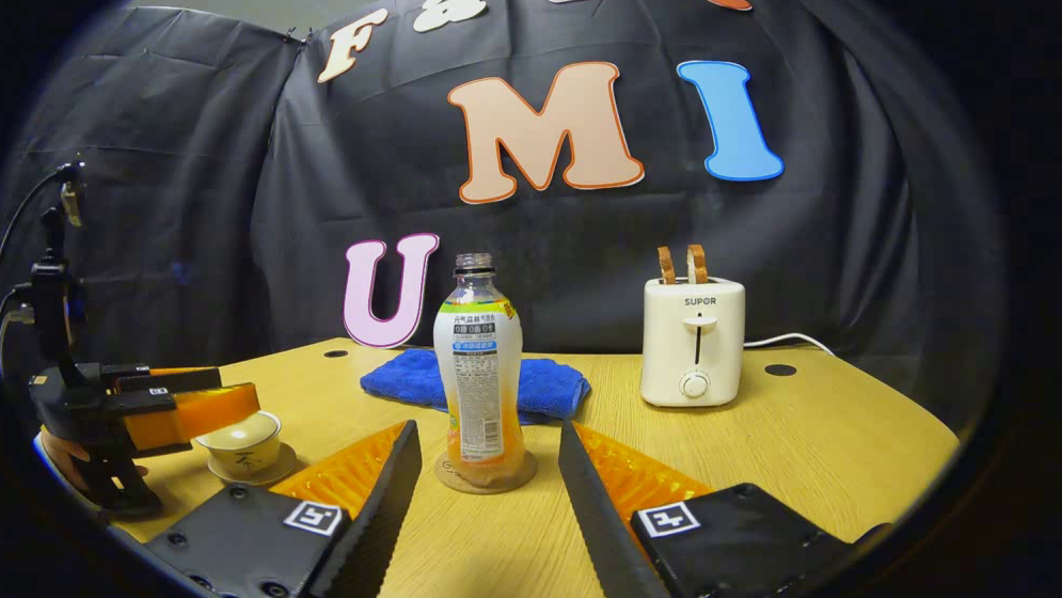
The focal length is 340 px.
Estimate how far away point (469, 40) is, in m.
0.659
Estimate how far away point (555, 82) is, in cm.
59.2
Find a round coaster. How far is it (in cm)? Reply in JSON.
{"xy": [453, 481], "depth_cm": 25.4}
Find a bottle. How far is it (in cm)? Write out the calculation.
Position in the image: (477, 329)
Opposite edges: (440, 371), (520, 368)
Span in pixels = √((520 − 440)² + (371 − 368)²) = 80 px
True span ≈ 5.7 cm
Depth = focal length × true span ÷ span in pixels = 340 × 5.7 ÷ 80 = 24.2 cm
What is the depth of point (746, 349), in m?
0.545
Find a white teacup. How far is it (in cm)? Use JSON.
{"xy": [244, 443], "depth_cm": 19.1}
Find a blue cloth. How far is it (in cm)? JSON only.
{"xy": [406, 379], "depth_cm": 48.1}
